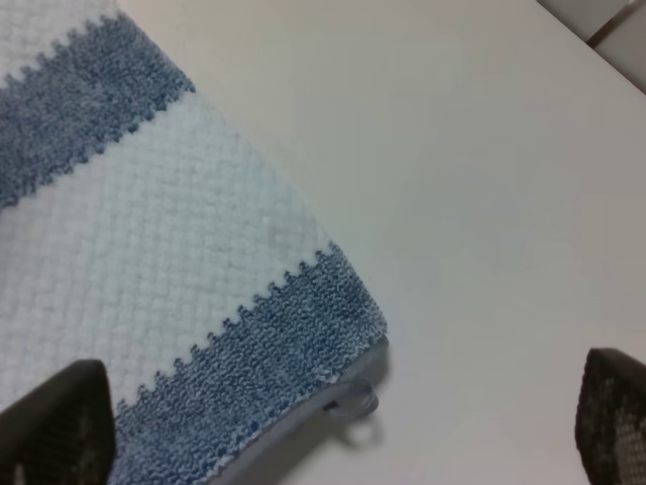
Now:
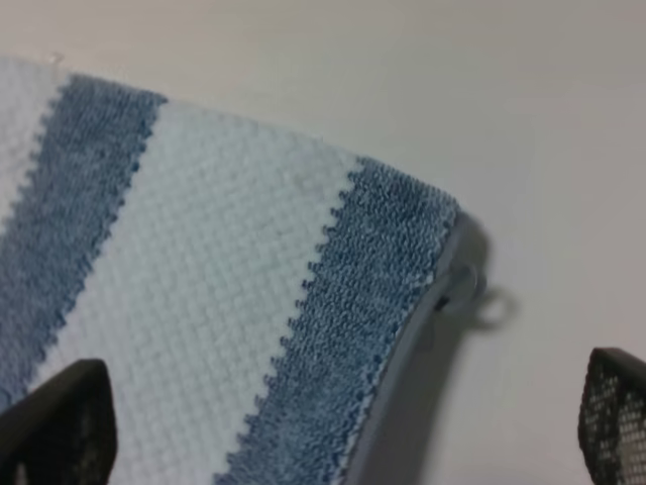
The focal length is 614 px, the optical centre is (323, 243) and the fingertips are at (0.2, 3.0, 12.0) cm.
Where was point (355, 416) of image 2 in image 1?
[208, 468]
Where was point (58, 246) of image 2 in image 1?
[14, 151]
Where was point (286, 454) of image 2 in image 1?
[124, 470]
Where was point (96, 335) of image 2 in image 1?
[2, 257]
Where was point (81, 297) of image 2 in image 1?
[8, 212]
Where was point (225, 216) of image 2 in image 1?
[190, 221]
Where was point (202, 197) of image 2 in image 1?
[179, 192]
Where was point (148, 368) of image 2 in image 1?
[35, 315]
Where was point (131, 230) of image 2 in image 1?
[95, 181]
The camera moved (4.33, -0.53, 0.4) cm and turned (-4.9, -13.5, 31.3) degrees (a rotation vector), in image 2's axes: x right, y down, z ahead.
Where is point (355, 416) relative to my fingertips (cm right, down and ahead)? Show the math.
Same point in image 1: (208, 468)
Lens distortion: small
With the camera's turn undone = (208, 468) rotated by (4.9, 13.5, -31.3) degrees = (465, 401)
Shift in x = 465 - 355 = 110 px
Pixels from centre = 465 - 323 = 142 px
Depth = (focal length × move right - pixels from centre × move ahead) / shift = (614 × 4.33 - 142 × 0.4) / 110 = (2658.62 - 56.8) / 110 = 2601.82 / 110 = 23.7 cm
Right of the camera = (x - centre x) × depth / focal length = (355 - 323) × 23.7 / 614 = 1.2 cm
Down from the camera = (y - centre y) × depth / focal length = (416 - 243) × 23.7 / 614 = 6.7 cm
Offset = (right, down, depth) - fingertips = (1.2, 6.7, 23.7) - (0.2, 3.0, 12.0) = (1.0, 3.7, 11.7) cm
If I closed now, would that point be between the fingertips? no
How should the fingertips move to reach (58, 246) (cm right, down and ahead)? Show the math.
Same point in image 1: (14, 151)
Lens distortion: small
With the camera's turn undone = (14, 151) rotated by (4.9, 13.5, -31.3) degrees = (156, 234)
Shift in x = 156 - 58 = 98 px
Pixels from centre = 156 - 323 = -167 px
Depth = (focal length × move right - pixels from centre × move ahead) / shift = (614 × 4.33 - (-167) × 0.4) / 98 = (2658.62 - (-66.8)) / 98 = 2725.42 / 98 = 27.8 cm
Right of the camera = (x - centre x) × depth / focal length = (58 - 323) × 27.8 / 614 = -12.0 cm
Down from the camera = (y - centre y) × depth / focal length = (246 - 243) × 27.8 / 614 = 0.1 cm
Offset = (right, down, depth) - fingertips = (-12.0, 0.1, 27.8) - (0.2, 3.0, 12.0) = (-12.2, -2.9, 15.8) cm
If I closed now, would that point be between the fingertips? no
